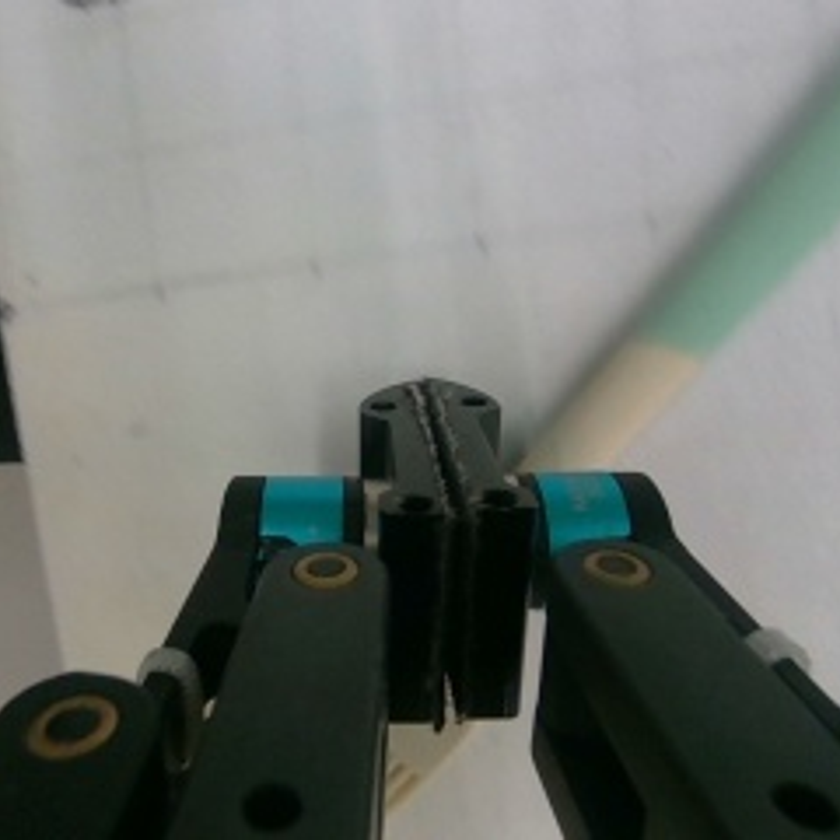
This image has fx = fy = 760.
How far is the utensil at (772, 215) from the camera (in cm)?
10.1
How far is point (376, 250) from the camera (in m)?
0.11
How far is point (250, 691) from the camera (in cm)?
5.5
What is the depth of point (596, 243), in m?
0.11
